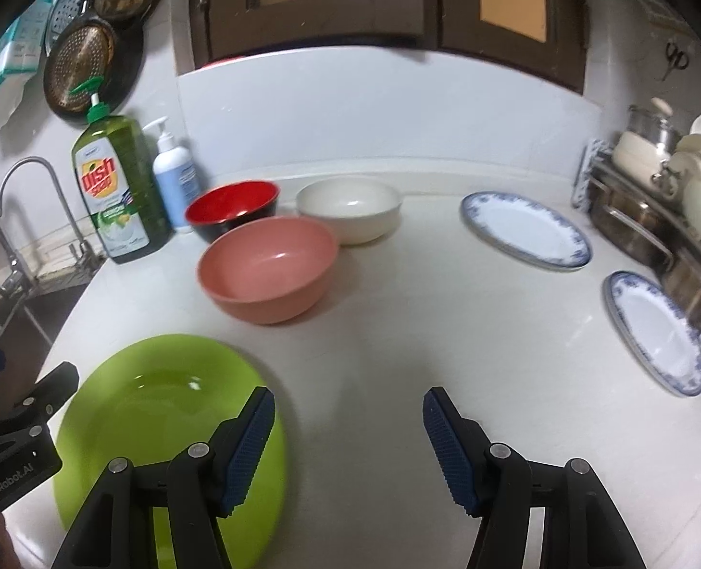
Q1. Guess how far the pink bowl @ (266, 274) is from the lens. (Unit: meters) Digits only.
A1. 0.286

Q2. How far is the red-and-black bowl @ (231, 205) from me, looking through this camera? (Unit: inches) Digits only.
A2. 14.5

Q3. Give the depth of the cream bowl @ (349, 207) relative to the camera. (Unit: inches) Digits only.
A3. 15.2

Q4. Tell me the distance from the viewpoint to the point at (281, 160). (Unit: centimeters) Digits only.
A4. 41.9

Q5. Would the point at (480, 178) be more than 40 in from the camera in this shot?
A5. No.

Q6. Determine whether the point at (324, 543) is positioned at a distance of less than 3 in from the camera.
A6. No.

